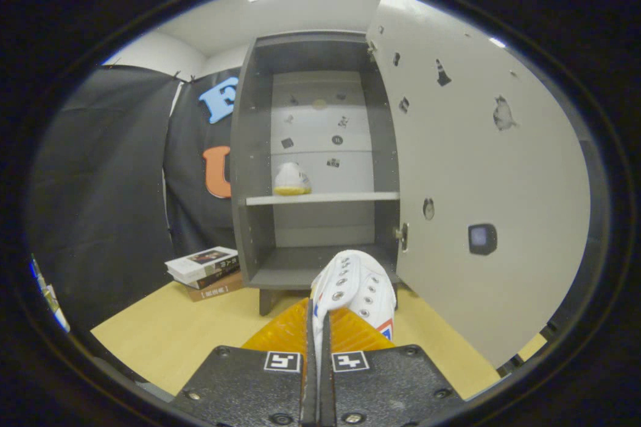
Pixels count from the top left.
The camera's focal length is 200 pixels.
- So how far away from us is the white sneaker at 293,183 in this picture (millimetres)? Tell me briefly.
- It's about 373 millimeters away.
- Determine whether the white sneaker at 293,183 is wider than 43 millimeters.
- Yes.
